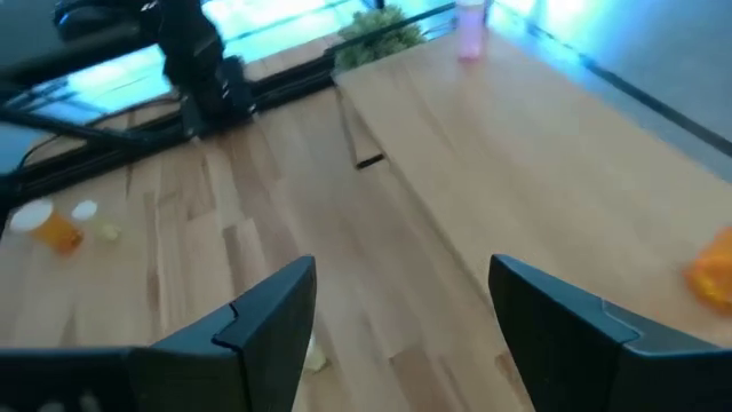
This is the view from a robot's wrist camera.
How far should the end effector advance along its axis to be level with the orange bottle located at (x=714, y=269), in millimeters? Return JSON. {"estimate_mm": 86}
